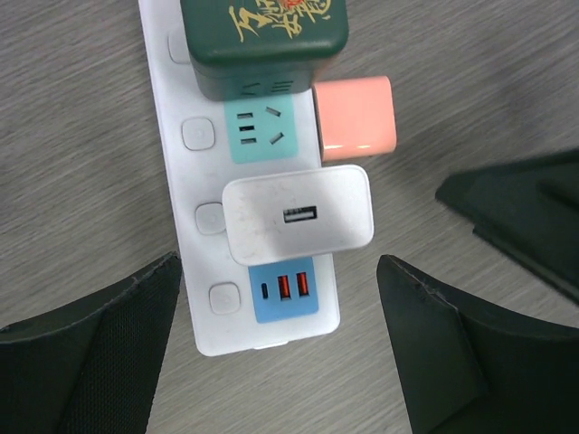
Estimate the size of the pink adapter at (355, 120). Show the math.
Real size: about 4.0 cm
Edge pixels: (351, 79), (359, 157)
Apparent size = sqrt((359 - 351)^2 + (157 - 79)^2) = 78 px
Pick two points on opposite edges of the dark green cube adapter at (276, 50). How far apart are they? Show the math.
Real size: about 5.1 cm
Edge pixels: (189, 50), (340, 50)
Apparent size = 340 - 189 = 151 px
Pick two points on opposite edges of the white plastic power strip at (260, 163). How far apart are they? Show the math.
Real size: about 7.5 cm
Edge pixels: (168, 179), (318, 154)
Apparent size = sqrt((318 - 168)^2 + (179 - 154)^2) = 152 px
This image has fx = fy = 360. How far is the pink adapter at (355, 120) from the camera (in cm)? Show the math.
Distance from the camera = focal length * real size / apparent size = 360 * 4.0 / 78 = 18.5 cm
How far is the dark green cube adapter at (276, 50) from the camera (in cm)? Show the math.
Distance from the camera = focal length * real size / apparent size = 360 * 5.1 / 151 = 12.2 cm
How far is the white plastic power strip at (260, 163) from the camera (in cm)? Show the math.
Distance from the camera = focal length * real size / apparent size = 360 * 7.5 / 152 = 17.8 cm
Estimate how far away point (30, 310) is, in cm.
19.7
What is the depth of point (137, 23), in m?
0.192
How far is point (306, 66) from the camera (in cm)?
13.0
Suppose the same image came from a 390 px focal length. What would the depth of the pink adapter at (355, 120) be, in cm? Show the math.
Distance from the camera = focal length * real size / apparent size = 390 * 4.0 / 78 = 20.0 cm
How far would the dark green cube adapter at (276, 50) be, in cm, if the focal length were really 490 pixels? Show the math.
Distance from the camera = focal length * real size / apparent size = 490 * 5.1 / 151 = 16.5 cm
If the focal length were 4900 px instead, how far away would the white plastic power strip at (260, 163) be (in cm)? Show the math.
Distance from the camera = focal length * real size / apparent size = 4900 * 7.5 / 152 = 241.8 cm
